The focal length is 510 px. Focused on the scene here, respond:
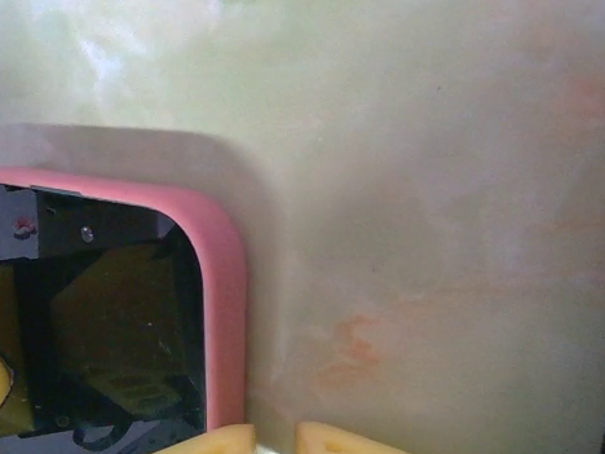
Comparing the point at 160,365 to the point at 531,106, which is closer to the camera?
the point at 531,106

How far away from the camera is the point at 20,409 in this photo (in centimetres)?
11.3

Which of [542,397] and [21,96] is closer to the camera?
[542,397]

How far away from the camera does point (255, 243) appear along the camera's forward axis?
0.291ft

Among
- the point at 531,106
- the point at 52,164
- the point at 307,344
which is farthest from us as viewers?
the point at 52,164

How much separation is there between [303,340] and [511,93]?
50 mm

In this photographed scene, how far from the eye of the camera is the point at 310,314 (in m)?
0.086

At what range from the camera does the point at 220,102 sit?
87 millimetres

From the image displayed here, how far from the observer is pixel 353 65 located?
0.075m

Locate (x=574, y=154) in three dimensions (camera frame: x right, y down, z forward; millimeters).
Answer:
(34, -9, 65)

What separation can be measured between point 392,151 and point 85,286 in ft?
0.206

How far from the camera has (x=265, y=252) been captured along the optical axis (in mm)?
88

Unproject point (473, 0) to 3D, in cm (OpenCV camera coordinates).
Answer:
(2.2, -2.9, 6.7)

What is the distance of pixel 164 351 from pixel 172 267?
0.056ft

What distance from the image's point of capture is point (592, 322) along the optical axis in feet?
0.222

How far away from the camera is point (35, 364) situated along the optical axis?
0.352 ft

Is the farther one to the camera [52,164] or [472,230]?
[52,164]

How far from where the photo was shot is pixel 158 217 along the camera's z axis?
0.270ft

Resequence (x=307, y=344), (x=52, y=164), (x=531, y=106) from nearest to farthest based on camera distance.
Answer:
(x=531, y=106)
(x=307, y=344)
(x=52, y=164)

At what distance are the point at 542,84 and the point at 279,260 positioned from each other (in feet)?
0.153

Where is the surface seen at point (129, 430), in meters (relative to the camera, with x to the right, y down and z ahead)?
(-0.035, 0.041, 0.099)
